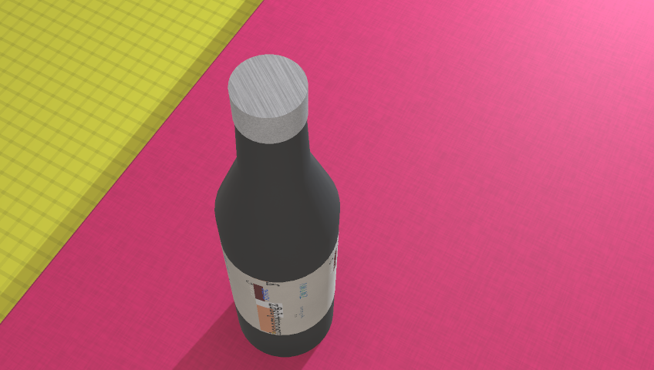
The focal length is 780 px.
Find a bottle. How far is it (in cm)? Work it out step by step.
Location: (278, 212)
Edges: (214, 205), (339, 205)
Apparent span = 339 − 214 = 125 px
Physical span ≈ 5.8 cm
Depth = focal length × physical span ÷ apparent span = 780 × 5.8 ÷ 125 = 36.2 cm
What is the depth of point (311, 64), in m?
0.591
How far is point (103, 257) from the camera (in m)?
0.507
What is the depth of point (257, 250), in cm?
35.2
